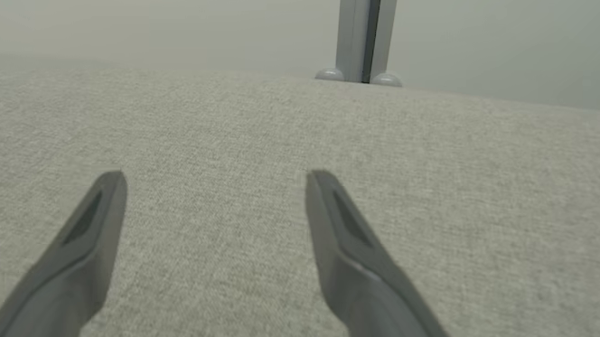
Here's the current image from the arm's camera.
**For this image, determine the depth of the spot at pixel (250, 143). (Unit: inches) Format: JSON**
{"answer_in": 7.8}

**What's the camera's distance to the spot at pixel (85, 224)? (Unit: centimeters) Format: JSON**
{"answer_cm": 8.2}

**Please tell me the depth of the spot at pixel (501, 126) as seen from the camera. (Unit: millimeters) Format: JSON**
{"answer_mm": 227}

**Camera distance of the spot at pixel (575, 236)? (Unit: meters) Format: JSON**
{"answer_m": 0.157}

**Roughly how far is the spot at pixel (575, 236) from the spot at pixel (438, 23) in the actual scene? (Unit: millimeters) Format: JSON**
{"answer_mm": 432}

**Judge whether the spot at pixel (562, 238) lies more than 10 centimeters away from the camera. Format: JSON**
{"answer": true}

